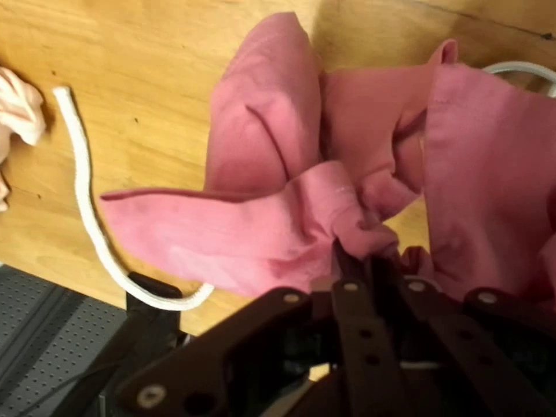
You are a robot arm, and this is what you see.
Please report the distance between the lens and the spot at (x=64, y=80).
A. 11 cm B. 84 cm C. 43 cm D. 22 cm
C
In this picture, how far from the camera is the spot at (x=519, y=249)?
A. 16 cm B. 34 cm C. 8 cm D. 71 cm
A
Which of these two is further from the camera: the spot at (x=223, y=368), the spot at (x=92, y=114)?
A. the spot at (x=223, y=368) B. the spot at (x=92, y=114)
B
